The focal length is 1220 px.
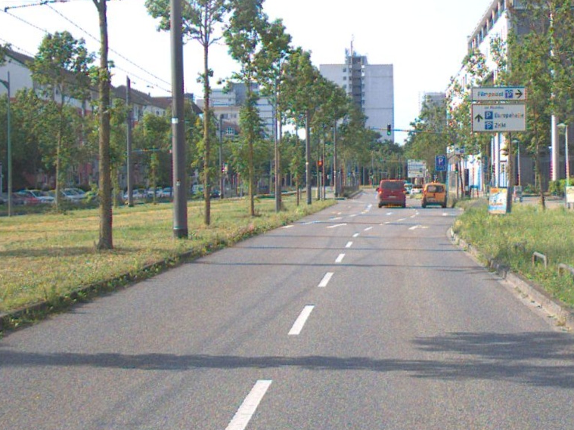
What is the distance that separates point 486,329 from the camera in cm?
1332

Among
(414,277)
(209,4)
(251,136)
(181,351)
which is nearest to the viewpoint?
(181,351)

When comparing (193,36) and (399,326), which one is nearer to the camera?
(399,326)

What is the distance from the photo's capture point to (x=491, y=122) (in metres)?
43.5

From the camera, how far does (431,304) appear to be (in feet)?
53.3

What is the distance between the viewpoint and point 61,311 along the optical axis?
49.5 feet

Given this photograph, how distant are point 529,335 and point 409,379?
3336 mm

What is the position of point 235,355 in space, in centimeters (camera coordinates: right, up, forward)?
(-45, -121, 1121)

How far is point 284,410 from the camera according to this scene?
334 inches

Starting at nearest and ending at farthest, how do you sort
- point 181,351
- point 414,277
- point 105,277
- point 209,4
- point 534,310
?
1. point 181,351
2. point 534,310
3. point 105,277
4. point 414,277
5. point 209,4

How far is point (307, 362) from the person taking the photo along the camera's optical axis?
424 inches

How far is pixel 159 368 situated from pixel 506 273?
36.7 ft

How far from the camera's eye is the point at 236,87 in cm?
4993

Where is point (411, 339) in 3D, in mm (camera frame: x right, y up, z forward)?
(1275, -1218, 12467)

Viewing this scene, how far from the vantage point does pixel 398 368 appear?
34.5ft

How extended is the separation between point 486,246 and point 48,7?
12.1 m

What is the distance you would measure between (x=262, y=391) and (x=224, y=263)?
15752 mm

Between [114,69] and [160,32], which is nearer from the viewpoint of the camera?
[114,69]

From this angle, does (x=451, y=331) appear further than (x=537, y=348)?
Yes

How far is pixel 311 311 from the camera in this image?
15.2 metres

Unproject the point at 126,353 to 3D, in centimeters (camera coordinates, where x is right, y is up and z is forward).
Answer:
(-145, -120, 1140)

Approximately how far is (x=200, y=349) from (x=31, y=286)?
18.1ft

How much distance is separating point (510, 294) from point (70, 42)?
161 feet
